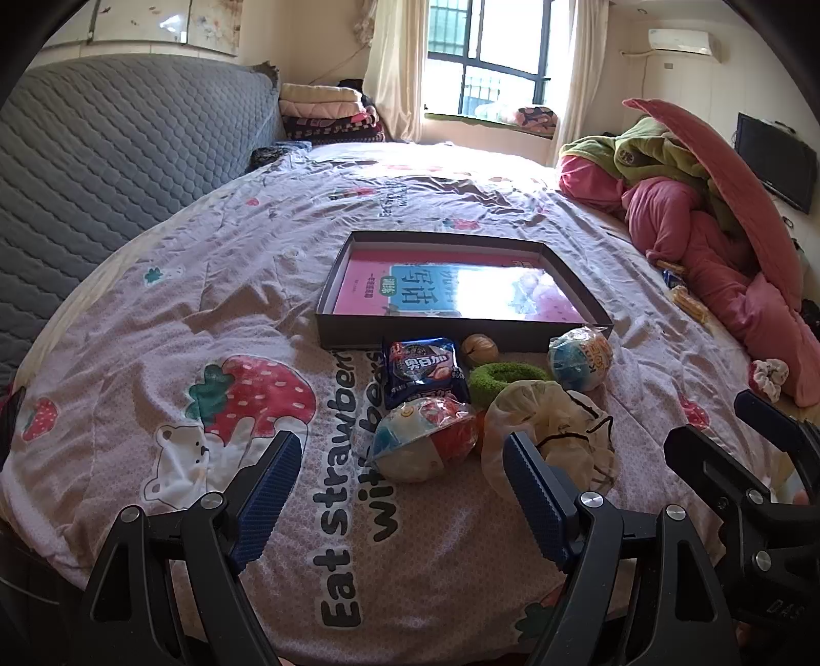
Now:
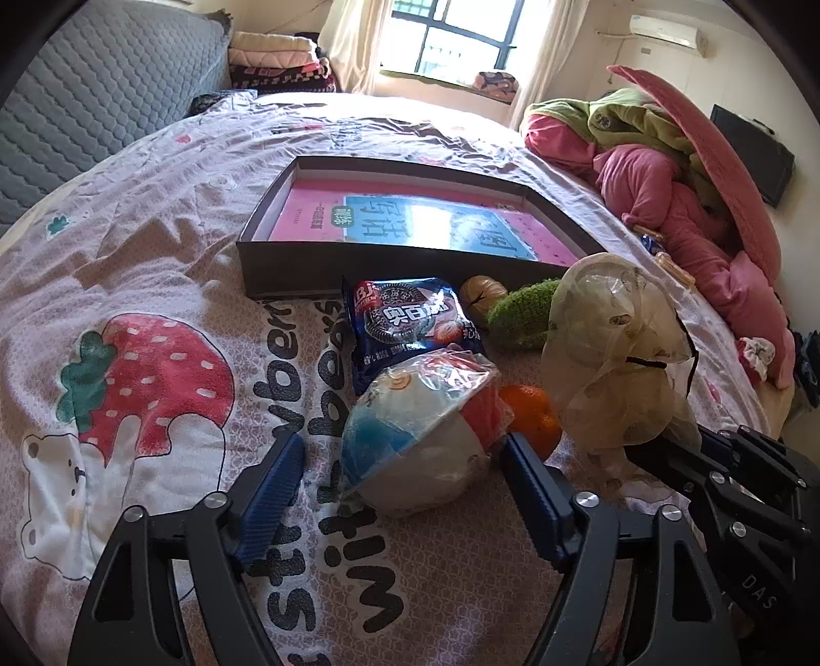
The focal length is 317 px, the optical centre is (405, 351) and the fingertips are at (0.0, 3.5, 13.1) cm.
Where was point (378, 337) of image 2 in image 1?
[400, 377]
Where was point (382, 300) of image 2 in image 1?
[405, 354]
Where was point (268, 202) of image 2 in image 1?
[333, 276]
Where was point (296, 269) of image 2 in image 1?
[354, 332]
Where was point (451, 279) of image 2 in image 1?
[457, 337]
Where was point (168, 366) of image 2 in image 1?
[274, 389]
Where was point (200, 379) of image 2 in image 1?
[294, 397]
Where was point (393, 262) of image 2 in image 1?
[419, 327]
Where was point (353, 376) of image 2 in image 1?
[385, 399]
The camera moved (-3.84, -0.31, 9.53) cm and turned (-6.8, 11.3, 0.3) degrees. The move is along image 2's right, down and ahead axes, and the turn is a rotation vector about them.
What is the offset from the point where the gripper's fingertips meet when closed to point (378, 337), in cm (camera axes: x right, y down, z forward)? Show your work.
In image 1: (400, 377)
Lens distortion: small
Without the rotation = (400, 377) rotated by (6.8, -11.3, -0.3) degrees = (337, 340)
Disparity in x = 337 - 378 = -41 px
Pixels from centre = 337 - 405 = -68 px
Depth = (focal length * move right - pixels from centre * move ahead) / disparity = (317 * (-3.84) - (-68) * 9.53) / (-41) = (-1217.28 - (-648.04)) / (-41) = -569.24 / (-41) = 13.9 cm
Right of the camera = (x - centre x) * depth / focal length = (378 - 405) * 13.9 / 317 = -1.2 cm
Down from the camera = (y - centre y) * depth / focal length = (337 - 351) * 13.9 / 317 = -0.6 cm
From the fingertips = (right, down, depth) - fingertips = (-1.2, -0.6, 13.9) - (0.0, 3.5, 13.1) = (-1.2, -4.1, 0.8) cm
Would the fingertips close on that exact spot? no
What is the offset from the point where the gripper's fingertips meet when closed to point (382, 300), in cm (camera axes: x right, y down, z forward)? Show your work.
In image 1: (405, 354)
Lens distortion: small
Without the rotation = (405, 354) rotated by (6.8, -11.3, -0.3) degrees = (341, 316)
Disparity in x = 341 - 382 = -41 px
Pixels from centre = 341 - 405 = -64 px
Depth = (focal length * move right - pixels from centre * move ahead) / disparity = (317 * (-3.84) - (-64) * 9.53) / (-41) = (-1217.28 - (-609.92)) / (-41) = -607.36 / (-41) = 14.8 cm
Right of the camera = (x - centre x) * depth / focal length = (382 - 405) * 14.8 / 317 = -1.1 cm
Down from the camera = (y - centre y) * depth / focal length = (300 - 351) * 14.8 / 317 = -2.4 cm
From the fingertips = (right, down, depth) - fingertips = (-1.1, -2.4, 14.8) - (0.0, 3.5, 13.1) = (-1.1, -5.9, 1.7) cm
Would the fingertips close on that exact spot? no
